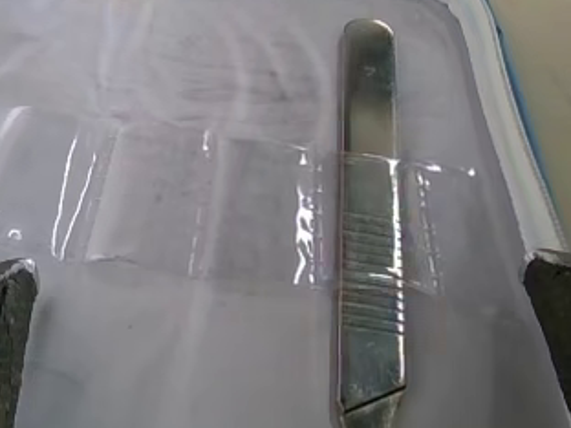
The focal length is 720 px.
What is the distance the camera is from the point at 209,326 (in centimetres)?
10.3

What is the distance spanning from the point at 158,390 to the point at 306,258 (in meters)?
0.031

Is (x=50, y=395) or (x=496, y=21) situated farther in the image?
(x=496, y=21)

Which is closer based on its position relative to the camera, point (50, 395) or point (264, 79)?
point (50, 395)

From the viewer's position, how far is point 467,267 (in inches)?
4.51

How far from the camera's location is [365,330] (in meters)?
0.104

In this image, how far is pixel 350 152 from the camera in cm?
13.0

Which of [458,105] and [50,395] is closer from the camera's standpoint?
[50,395]

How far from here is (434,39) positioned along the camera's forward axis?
159 millimetres

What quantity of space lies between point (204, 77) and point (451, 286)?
0.063 m

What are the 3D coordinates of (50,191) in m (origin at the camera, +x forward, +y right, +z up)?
(0.117, -0.039, 0.004)

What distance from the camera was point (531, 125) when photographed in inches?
5.97

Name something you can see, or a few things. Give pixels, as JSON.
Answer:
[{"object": "clear strap", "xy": [178, 211]}]

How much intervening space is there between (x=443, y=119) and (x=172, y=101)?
0.169 feet

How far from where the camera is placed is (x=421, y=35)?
0.522 feet

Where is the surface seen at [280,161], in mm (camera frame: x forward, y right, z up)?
(127, -1, 9)

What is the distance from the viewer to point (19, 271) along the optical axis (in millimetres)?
89

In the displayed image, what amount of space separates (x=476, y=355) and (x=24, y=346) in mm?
62
